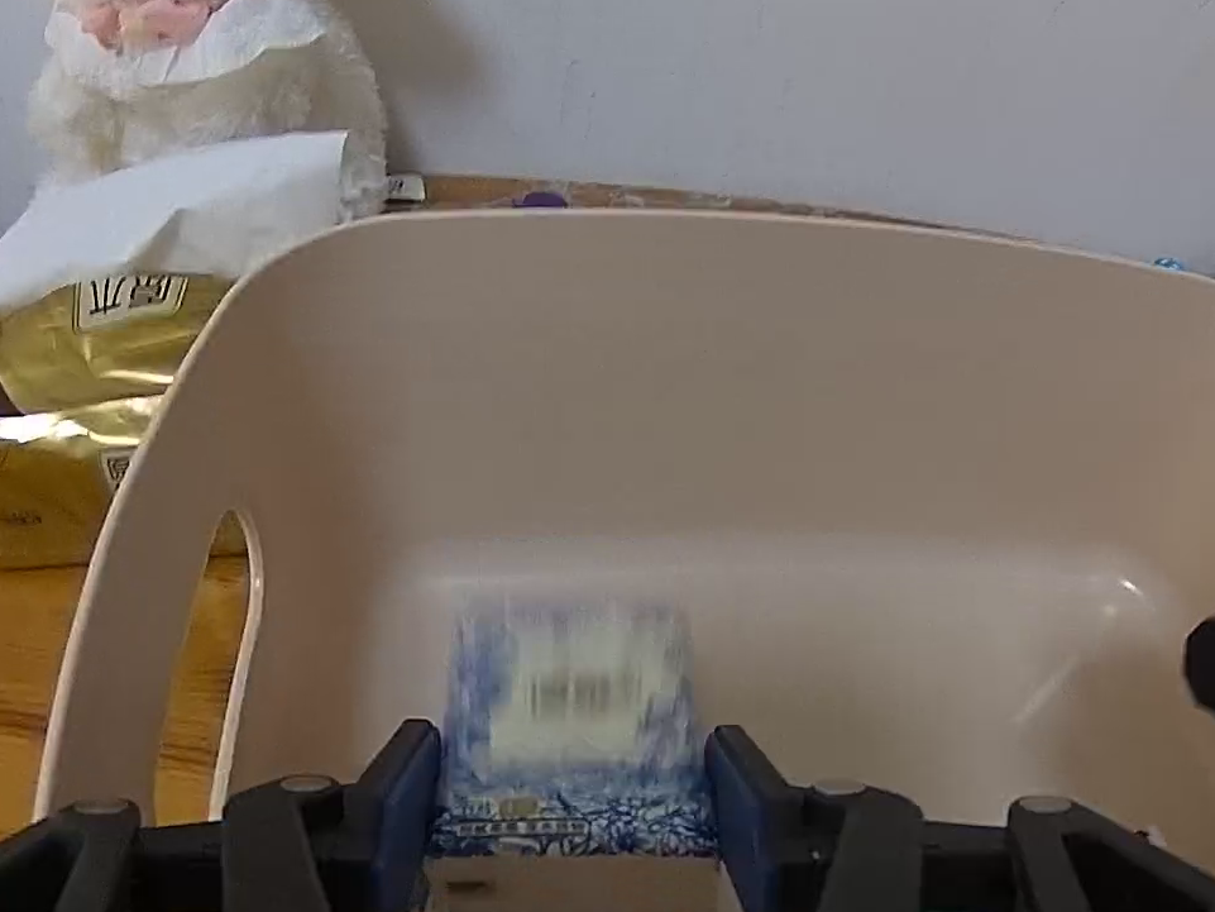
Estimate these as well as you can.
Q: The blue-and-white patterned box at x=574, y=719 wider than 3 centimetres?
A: yes
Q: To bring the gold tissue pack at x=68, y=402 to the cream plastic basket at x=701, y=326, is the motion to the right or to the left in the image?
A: right
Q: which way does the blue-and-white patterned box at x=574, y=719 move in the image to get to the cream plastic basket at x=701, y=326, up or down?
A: up
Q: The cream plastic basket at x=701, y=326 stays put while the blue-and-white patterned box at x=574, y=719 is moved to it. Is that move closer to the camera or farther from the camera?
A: farther
